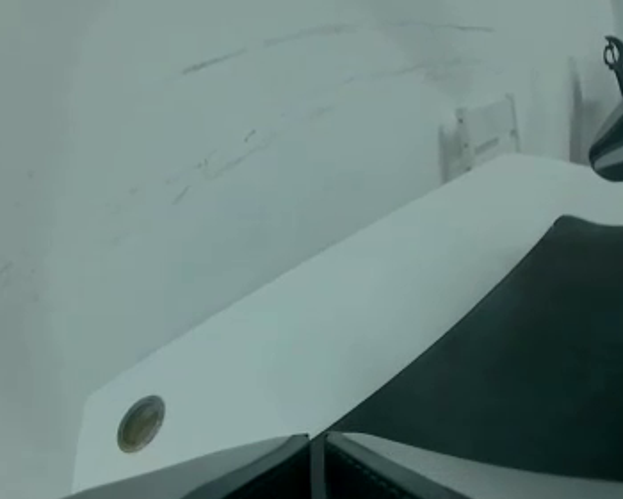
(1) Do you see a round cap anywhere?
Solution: Yep.
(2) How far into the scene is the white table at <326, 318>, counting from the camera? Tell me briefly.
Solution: Looks like 264 millimeters.
